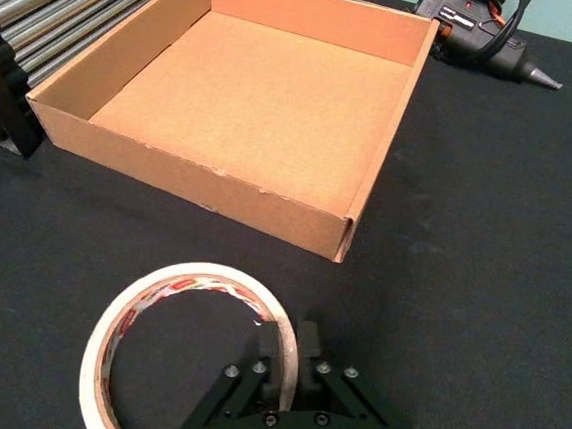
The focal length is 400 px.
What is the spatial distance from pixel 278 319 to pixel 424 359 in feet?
0.229

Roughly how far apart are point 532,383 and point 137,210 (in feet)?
0.709

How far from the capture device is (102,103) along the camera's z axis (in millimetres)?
274

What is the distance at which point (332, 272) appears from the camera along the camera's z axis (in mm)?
209

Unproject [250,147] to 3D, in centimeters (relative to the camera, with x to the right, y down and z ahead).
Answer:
(-2.3, -4.4, 25.8)

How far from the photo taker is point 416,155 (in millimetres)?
262

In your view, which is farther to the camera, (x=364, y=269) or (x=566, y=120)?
(x=566, y=120)

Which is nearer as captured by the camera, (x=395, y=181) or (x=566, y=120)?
(x=395, y=181)

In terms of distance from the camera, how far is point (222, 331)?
18.8 cm

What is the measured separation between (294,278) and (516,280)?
4.58 inches

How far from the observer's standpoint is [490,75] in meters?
0.317

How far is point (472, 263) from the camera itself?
0.215 meters

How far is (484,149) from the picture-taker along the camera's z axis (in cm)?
26.8

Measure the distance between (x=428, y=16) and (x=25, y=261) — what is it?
319mm

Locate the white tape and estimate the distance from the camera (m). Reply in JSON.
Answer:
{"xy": [186, 351], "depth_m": 0.181}

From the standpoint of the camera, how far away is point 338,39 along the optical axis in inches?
12.87

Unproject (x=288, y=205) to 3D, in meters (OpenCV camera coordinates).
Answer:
(0.001, -0.004, 0.193)

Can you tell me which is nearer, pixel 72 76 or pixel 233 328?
pixel 233 328
